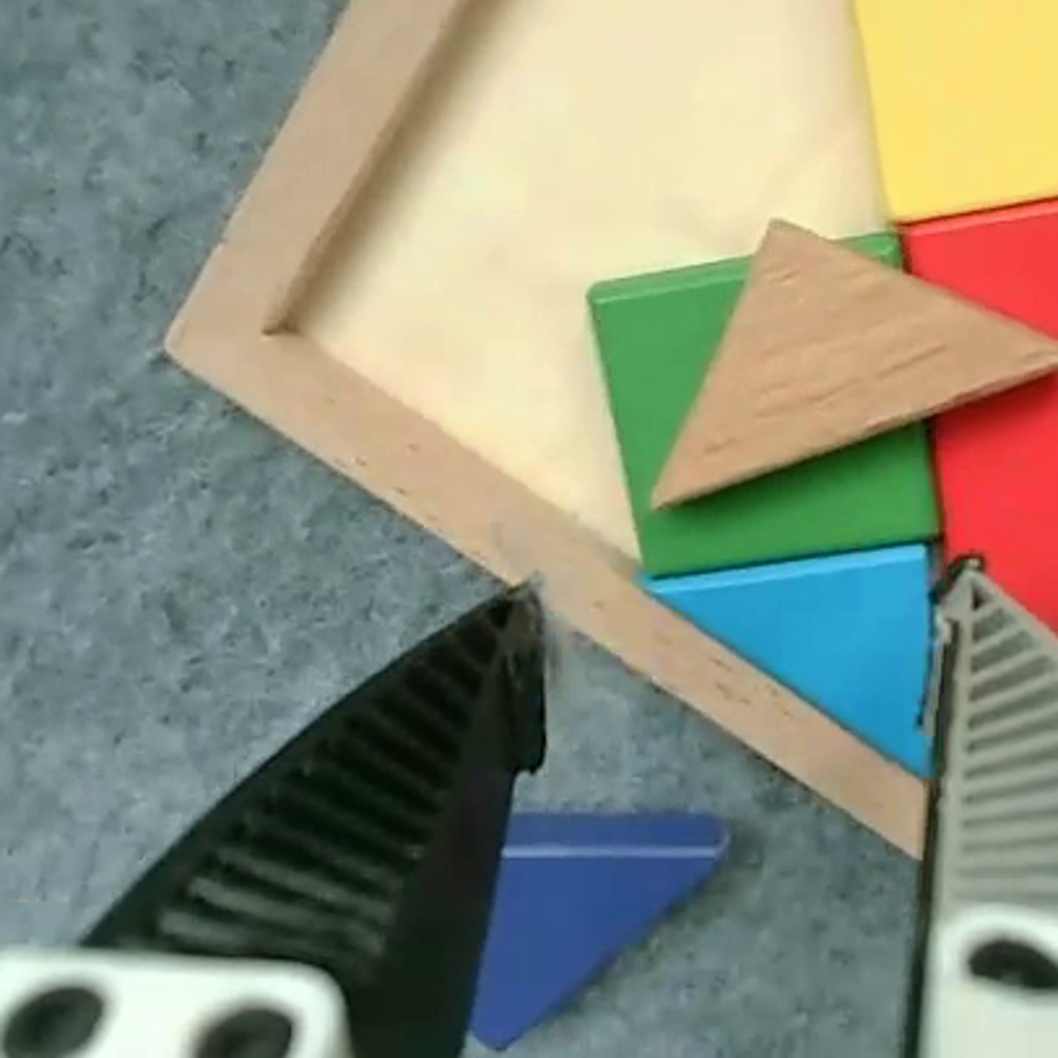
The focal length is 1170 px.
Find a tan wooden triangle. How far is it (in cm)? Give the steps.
Location: (846, 347)
Edge pixels: (795, 226), (868, 434)
Apparent size = sqrt((868 - 795)**2 + (434 - 226)**2) = 220 px
Actual size ~ 2.3 cm
Distance from the camera = focal length * actual size / apparent size = 1170 * 2.3 / 220 = 12.2 cm
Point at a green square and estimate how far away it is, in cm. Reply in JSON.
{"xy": [861, 495], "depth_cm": 13.6}
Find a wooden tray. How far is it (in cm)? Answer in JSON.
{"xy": [586, 74], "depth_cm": 13.4}
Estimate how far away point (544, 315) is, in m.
0.14
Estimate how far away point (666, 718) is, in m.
0.16
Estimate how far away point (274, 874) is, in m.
0.09
